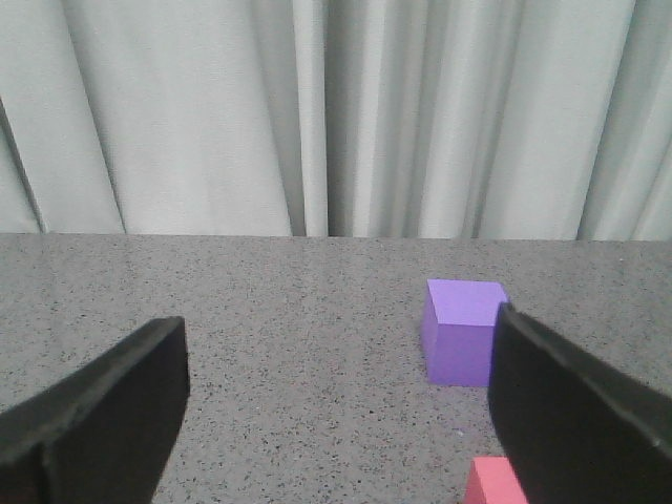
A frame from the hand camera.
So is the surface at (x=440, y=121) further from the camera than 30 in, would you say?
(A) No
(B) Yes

(A) No

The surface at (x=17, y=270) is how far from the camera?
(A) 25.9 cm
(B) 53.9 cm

(B) 53.9 cm

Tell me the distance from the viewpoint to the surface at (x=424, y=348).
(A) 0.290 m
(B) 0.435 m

(B) 0.435 m

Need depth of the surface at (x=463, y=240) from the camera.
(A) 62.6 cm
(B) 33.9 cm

(A) 62.6 cm

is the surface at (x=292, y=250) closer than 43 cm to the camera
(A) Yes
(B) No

(B) No

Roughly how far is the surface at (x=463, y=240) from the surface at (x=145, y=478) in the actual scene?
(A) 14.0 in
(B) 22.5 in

(B) 22.5 in

